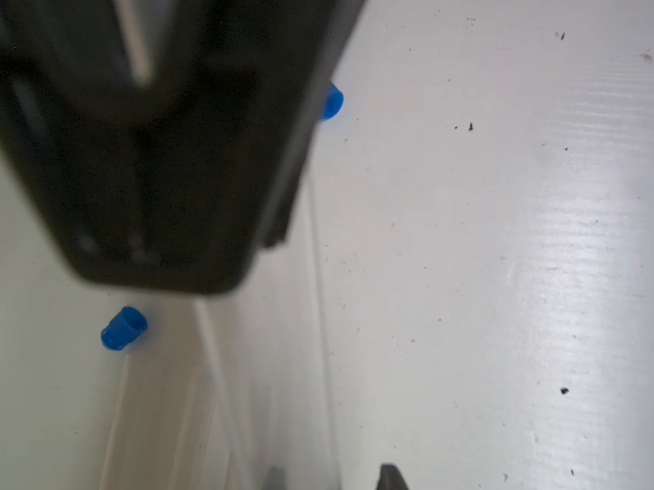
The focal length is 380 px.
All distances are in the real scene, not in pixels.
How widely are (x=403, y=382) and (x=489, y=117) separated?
13.5 centimetres

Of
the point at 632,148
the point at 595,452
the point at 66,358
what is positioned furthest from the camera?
the point at 66,358

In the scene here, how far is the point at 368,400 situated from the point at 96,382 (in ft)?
0.492

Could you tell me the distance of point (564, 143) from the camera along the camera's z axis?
0.630ft

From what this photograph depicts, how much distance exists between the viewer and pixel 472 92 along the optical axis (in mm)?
208

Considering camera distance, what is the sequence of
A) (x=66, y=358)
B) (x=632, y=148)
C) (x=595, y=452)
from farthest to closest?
1. (x=66, y=358)
2. (x=632, y=148)
3. (x=595, y=452)

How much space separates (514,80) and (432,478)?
0.626 ft

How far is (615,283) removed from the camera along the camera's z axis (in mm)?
172

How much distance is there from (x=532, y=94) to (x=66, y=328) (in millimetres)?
283

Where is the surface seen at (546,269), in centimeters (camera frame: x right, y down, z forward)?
(10.4, 1.1, 17.9)

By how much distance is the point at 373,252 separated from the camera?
0.644 feet

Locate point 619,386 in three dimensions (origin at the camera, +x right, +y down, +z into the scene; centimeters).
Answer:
(12.8, 5.8, 16.2)

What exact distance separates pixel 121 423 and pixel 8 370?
0.267ft

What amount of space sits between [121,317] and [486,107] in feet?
0.719

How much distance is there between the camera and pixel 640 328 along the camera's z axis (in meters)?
0.166

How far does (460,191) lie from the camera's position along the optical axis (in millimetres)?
196

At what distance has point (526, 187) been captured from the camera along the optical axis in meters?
0.190

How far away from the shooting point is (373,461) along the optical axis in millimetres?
172

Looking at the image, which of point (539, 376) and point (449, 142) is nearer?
point (539, 376)

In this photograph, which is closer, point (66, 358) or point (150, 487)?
point (150, 487)

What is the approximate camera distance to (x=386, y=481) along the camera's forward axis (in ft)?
0.286

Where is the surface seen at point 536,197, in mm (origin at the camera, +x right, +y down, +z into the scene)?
(104, -21, 188)
